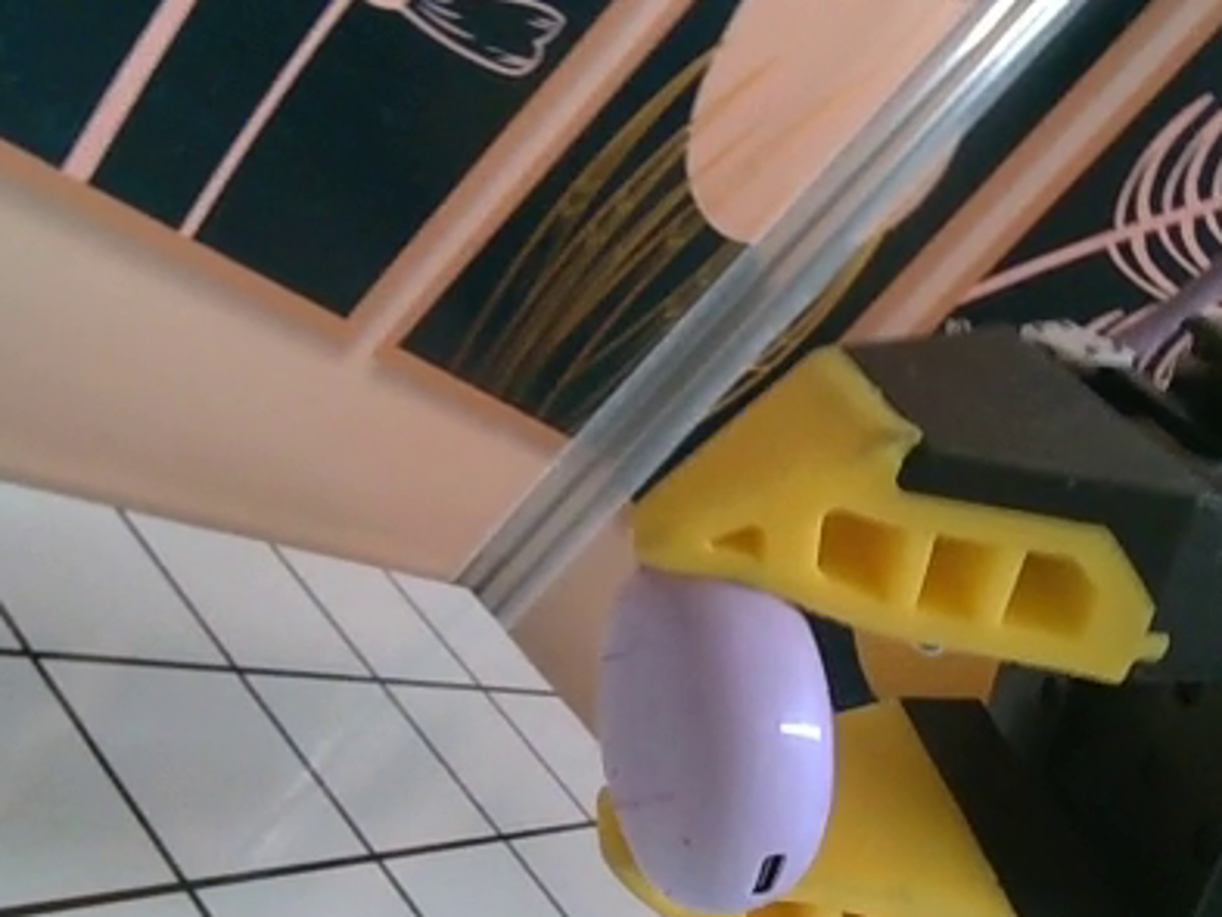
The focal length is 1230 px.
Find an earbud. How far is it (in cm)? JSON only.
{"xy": [713, 685], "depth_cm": 14.9}
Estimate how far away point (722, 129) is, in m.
0.69
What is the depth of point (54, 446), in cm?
52.4
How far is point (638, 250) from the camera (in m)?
0.72
